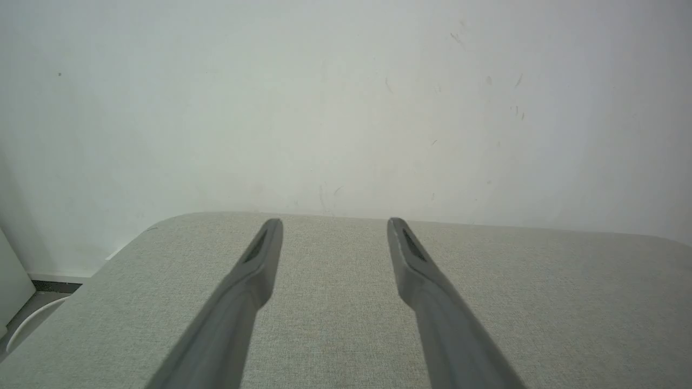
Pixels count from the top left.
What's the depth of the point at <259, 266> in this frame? approximately 3.1 inches
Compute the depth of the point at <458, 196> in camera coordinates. approximately 25.0 inches
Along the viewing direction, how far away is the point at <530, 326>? approximately 10.3 inches
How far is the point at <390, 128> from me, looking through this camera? approximately 21.9 inches
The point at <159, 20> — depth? approximately 18.0 inches
